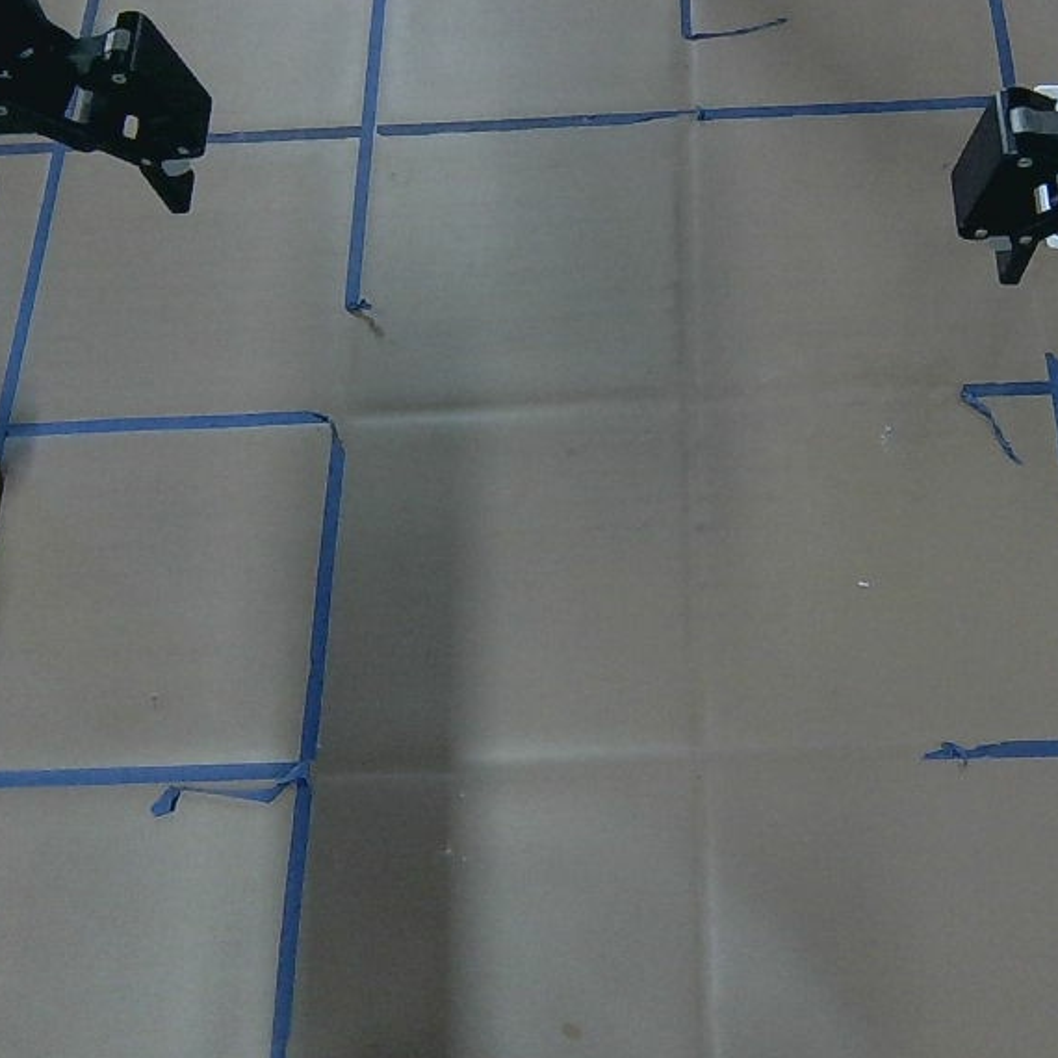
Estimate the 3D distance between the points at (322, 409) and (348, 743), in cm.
23.4
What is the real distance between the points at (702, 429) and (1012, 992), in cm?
38.6
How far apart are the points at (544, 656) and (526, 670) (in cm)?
1.5
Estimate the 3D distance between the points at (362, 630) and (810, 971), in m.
0.34
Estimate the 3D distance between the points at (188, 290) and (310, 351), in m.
0.11
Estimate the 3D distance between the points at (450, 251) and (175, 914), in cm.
47.0
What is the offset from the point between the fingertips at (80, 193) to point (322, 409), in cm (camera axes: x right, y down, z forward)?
2.2, 9.2, 32.4
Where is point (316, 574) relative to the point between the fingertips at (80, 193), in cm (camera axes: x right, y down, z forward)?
3.2, 20.1, 27.1
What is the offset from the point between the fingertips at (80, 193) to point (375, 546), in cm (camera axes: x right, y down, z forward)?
6.9, 18.3, 27.9
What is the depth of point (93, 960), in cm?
75.7
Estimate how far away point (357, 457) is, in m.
0.88
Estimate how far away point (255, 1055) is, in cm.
73.1
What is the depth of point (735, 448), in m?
0.87
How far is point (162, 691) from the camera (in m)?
0.82
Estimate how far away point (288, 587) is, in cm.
84.2
